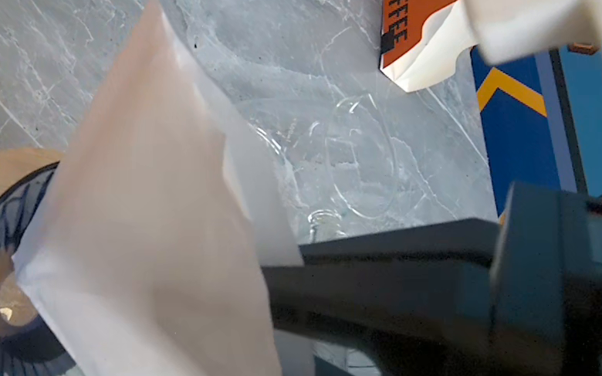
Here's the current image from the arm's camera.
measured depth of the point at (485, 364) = 0.098 m
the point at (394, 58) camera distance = 0.596 m
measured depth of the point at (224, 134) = 0.111 m
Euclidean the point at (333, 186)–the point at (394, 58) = 0.162 m
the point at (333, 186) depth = 0.521 m
